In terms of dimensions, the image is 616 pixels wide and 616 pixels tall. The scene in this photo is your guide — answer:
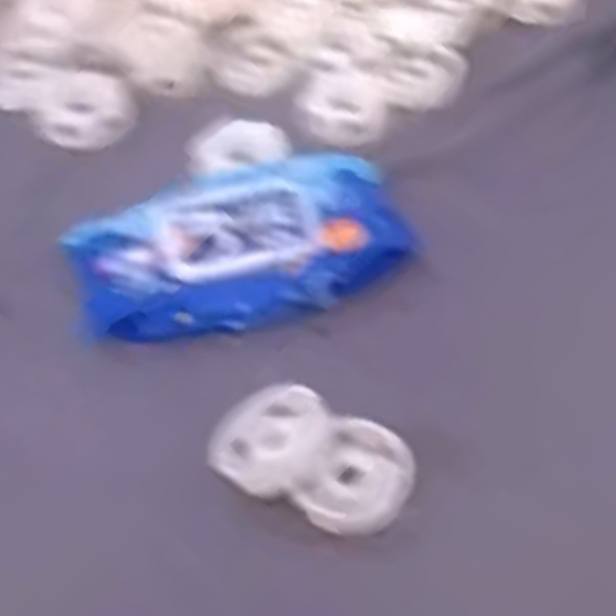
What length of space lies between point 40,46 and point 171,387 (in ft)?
1.02

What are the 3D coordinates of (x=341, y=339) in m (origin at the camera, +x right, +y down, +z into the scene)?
(0.021, 0.019, 0.772)

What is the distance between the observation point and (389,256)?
2.584 ft

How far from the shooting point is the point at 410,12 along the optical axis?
3.099 feet

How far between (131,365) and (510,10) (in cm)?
42.5

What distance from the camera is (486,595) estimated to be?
0.77m

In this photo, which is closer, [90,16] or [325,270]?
[325,270]

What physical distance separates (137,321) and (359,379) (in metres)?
0.14

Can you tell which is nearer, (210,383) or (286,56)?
(210,383)

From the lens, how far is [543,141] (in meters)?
0.87

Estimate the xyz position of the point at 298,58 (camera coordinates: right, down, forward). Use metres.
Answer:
(-0.007, -0.188, 0.942)

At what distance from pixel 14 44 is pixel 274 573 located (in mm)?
438

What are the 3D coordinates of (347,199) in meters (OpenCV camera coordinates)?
(0.026, -0.070, 0.804)

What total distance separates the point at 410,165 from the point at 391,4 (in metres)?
0.17

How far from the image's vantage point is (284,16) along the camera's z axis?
3.103 feet

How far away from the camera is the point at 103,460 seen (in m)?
0.75

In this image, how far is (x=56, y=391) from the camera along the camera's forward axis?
764 mm

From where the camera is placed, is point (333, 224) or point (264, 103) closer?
point (333, 224)

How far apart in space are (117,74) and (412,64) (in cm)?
21.6

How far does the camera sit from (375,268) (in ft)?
2.57

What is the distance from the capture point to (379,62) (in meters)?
0.93
